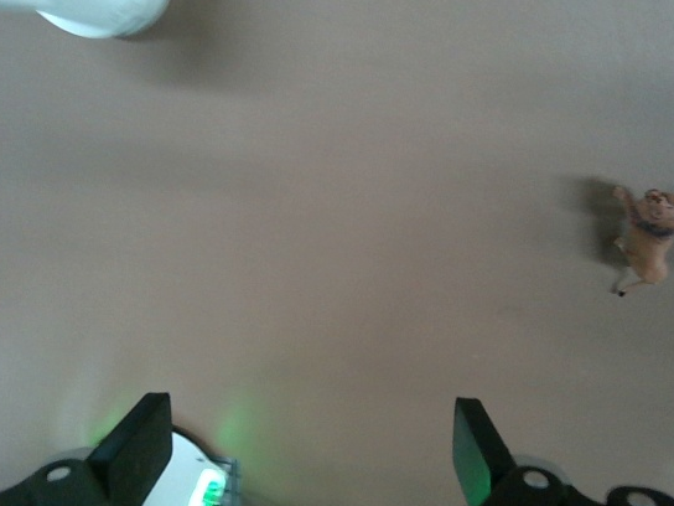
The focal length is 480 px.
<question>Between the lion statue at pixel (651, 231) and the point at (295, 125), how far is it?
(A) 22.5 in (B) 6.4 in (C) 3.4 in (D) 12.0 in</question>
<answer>D</answer>
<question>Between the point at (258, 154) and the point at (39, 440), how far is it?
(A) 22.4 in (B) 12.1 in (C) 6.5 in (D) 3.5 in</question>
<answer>A</answer>
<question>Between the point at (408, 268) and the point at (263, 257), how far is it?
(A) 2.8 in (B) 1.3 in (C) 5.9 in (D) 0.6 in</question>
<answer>C</answer>
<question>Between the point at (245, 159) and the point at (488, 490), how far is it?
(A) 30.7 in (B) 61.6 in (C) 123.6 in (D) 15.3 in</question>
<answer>D</answer>
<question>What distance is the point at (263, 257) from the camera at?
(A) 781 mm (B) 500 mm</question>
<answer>B</answer>
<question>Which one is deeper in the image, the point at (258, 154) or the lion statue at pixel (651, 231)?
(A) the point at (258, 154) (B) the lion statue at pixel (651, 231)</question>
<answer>A</answer>
